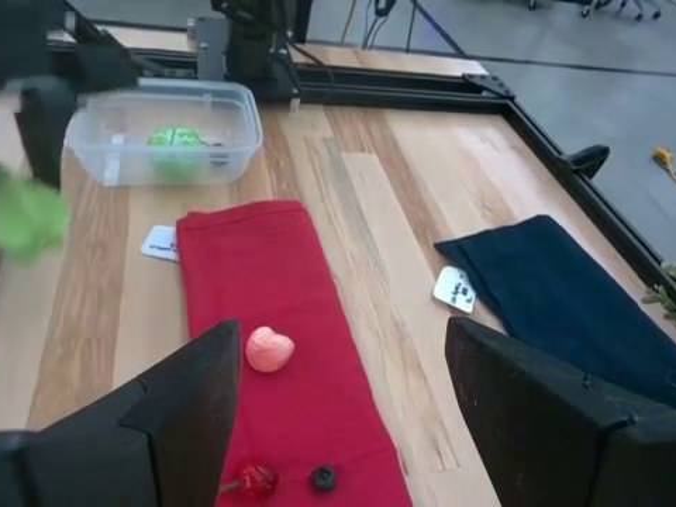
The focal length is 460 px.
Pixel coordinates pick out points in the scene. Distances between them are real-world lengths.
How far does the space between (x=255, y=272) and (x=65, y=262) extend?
0.148 m

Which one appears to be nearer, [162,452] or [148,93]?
[162,452]

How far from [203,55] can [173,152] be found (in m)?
0.242

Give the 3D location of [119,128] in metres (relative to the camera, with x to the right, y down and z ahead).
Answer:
(-0.230, -0.131, 0.461)

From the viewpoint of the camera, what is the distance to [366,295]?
0.386 m

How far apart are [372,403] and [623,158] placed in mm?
2849

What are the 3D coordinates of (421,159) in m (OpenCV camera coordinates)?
(0.098, -0.111, 0.553)

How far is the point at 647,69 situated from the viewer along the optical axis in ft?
12.299

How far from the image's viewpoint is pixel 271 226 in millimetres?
398

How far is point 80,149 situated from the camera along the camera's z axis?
361 millimetres

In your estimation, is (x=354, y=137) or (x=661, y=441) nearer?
(x=661, y=441)

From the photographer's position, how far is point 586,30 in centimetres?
421.8

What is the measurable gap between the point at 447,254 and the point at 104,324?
30.2 cm

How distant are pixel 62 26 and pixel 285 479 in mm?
283

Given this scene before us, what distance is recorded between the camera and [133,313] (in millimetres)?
323

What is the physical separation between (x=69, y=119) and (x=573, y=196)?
53.0 centimetres

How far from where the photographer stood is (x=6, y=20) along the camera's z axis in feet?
0.648

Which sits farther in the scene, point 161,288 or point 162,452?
point 161,288

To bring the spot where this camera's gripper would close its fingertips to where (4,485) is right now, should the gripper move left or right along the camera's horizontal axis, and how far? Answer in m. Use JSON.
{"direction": "left", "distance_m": 0.028}

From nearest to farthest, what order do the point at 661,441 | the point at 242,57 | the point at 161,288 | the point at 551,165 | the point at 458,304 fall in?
the point at 661,441, the point at 161,288, the point at 458,304, the point at 242,57, the point at 551,165

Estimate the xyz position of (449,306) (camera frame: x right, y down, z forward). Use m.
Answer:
(0.094, 0.045, 0.398)

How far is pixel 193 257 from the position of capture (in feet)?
1.173

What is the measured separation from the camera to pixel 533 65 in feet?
11.043

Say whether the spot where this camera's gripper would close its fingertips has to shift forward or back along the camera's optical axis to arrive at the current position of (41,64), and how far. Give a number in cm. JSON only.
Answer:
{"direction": "forward", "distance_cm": 10.8}

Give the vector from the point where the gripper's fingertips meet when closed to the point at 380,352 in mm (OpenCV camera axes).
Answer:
(30, 56, 240)

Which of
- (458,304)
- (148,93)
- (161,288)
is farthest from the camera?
(148,93)

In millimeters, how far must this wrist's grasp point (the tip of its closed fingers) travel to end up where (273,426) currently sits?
201
